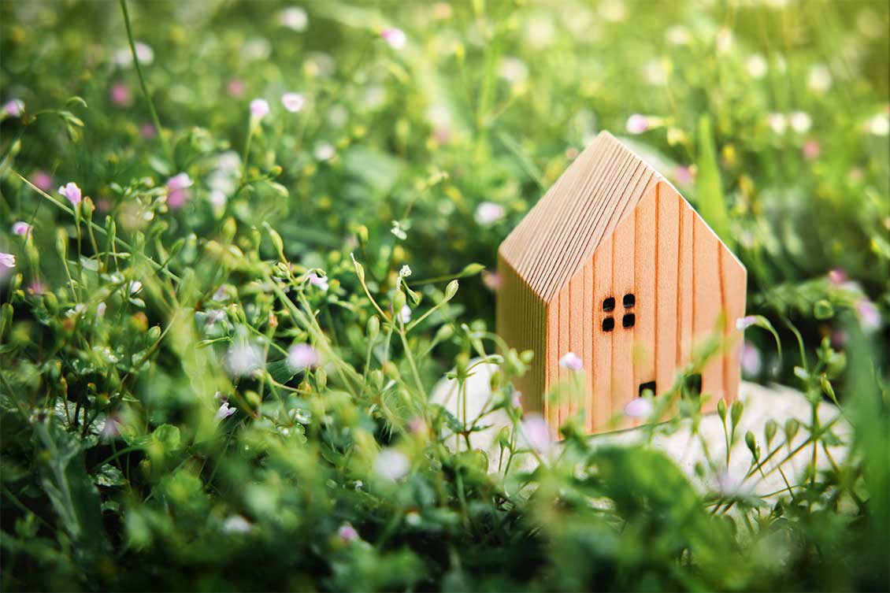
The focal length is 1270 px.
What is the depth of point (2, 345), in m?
0.266
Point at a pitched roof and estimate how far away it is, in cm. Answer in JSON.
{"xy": [577, 213], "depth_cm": 27.8}
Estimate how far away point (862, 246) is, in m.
0.349
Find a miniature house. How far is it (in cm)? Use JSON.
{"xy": [617, 290], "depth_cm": 27.6}
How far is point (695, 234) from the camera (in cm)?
27.7
